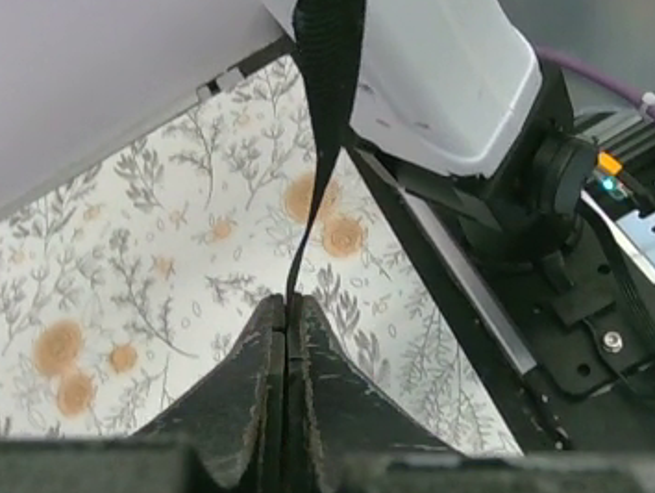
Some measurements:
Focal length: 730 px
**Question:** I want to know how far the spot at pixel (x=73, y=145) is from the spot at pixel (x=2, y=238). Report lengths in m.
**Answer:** Roughly 0.102 m.

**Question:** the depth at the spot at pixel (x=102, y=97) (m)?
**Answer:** Approximately 0.595 m.

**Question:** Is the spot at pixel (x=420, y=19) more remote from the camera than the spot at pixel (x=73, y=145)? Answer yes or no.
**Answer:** no

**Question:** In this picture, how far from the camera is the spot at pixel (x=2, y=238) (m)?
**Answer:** The spot at pixel (x=2, y=238) sits about 0.561 m away.

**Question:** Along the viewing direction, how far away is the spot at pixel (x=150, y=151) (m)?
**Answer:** I'd estimate 0.554 m.

